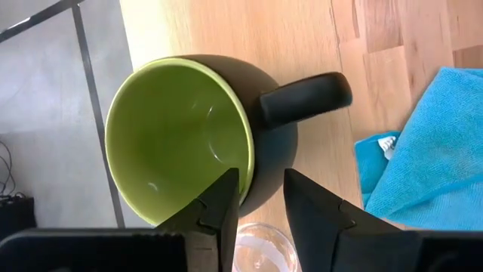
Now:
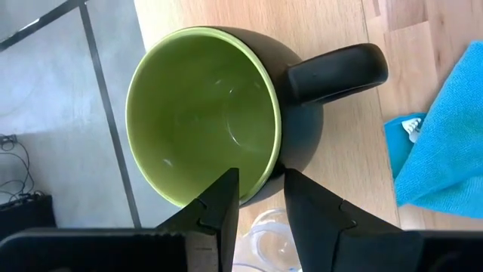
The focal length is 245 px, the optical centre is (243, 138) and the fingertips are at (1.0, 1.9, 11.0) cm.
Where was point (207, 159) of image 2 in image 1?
[188, 175]
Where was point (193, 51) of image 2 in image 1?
[172, 77]
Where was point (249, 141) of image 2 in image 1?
[229, 158]
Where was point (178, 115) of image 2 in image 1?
[158, 135]
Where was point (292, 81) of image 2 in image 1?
[264, 107]
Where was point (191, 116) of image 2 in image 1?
[171, 135]
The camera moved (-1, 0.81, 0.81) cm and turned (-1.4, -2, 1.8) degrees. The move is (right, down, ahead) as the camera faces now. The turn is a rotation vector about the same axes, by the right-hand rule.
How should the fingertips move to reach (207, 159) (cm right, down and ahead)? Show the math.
Match in image 1: (188, 175)
Lens distortion: small
With the camera's turn undone = (188, 175) rotated by (1.4, 2, -1.8) degrees = (198, 170)
Disparity in y = 170 - 159 = 11 px
Pixels from centre = 170 - 138 = 32 px
Depth = (focal length * move down - pixels from centre * move ahead) / disparity = (245 * 0.81 - 32 * 0.81) / 11 = (198.45 - 25.92) / 11 = 172.53 / 11 = 15.7 cm
Right of the camera = (x - centre x) * depth / focal length = (207 - 243) * 15.7 / 245 = -2.3 cm
Down from the camera = (y - centre y) * depth / focal length = (159 - 138) * 15.7 / 245 = 1.3 cm
Offset = (right, down, depth) - fingertips = (-2.3, 1.3, 15.7) - (1.0, 1.9, 11.0) = (-3.3, -0.6, 4.7) cm
Between the fingers? no
